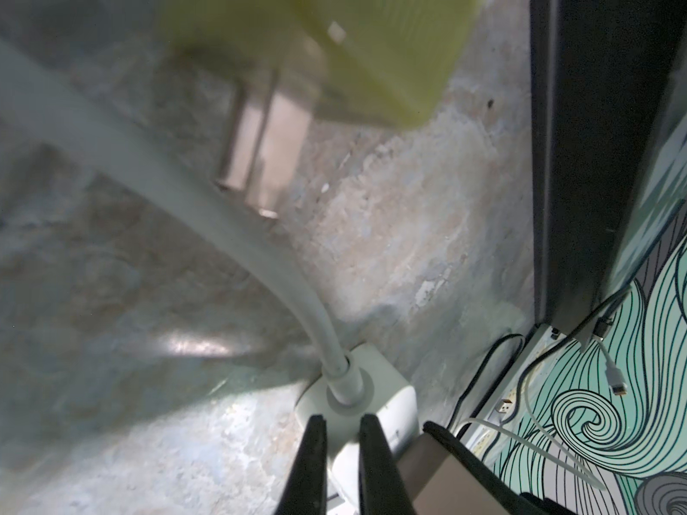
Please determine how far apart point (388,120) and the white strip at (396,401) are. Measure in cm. About 8.6 centimetres.
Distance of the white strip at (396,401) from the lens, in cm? About 10.2 centimetres.
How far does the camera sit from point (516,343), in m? About 0.278 metres.
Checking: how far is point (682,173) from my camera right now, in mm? About 188 millimetres.
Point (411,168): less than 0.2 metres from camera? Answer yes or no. Yes.
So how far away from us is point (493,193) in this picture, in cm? About 13.4 centimetres.
